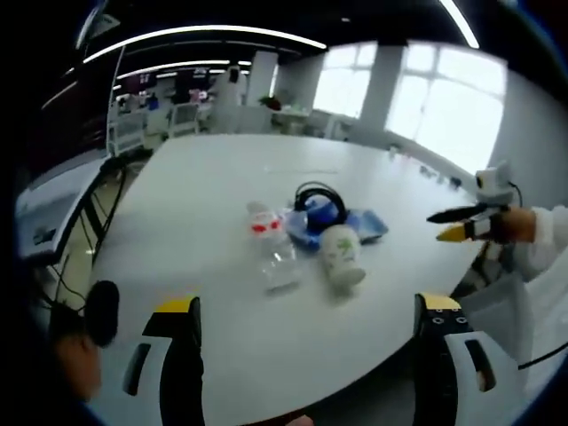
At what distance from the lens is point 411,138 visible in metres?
2.262

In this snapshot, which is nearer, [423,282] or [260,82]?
[423,282]

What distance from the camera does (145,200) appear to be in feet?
1.152

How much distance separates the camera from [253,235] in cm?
34.0

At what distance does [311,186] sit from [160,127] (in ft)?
11.277

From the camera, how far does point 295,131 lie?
3128 mm

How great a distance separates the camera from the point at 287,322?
0.217 meters

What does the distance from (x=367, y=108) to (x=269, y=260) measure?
3430 mm

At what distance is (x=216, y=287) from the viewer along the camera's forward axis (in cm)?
23.6

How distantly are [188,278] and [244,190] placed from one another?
28.6 centimetres

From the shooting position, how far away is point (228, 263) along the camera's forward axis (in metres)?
0.276

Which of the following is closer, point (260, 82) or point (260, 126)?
point (260, 126)

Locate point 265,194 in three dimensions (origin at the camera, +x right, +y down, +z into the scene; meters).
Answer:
(-0.094, -0.059, 0.471)

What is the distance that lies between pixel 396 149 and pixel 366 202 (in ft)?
4.015

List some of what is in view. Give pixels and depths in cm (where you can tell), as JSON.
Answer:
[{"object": "white table", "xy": [195, 204], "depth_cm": 37.9}, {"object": "clear bottle", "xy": [272, 251]}, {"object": "blue pouch", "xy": [355, 224]}, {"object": "cup", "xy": [341, 256], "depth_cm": 26.4}, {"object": "black cable", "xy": [316, 197]}]

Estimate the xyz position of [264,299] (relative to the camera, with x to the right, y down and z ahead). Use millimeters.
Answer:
(-52, 112, 239)

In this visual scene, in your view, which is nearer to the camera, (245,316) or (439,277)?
(245,316)

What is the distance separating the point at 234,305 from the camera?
0.722 ft
